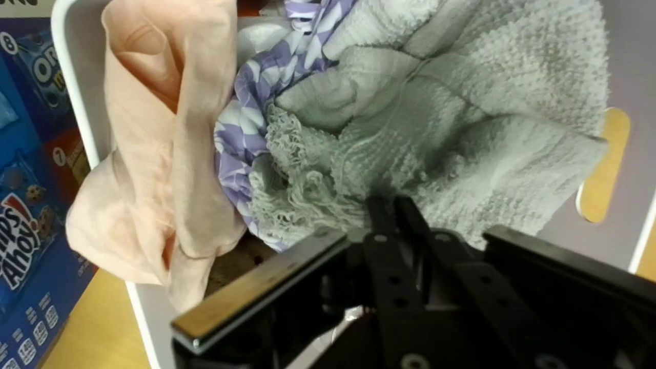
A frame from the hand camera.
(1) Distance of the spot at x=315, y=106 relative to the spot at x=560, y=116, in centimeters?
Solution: I get 12.2cm.
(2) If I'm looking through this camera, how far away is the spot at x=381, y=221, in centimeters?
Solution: Approximately 14.4cm.
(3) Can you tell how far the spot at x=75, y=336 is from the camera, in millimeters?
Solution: Its depth is about 460mm.
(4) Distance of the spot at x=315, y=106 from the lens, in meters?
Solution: It's roughly 0.209m from the lens.
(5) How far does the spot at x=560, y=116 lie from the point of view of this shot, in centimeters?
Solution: 18.0cm or so.
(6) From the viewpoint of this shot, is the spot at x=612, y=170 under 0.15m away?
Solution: Nope.
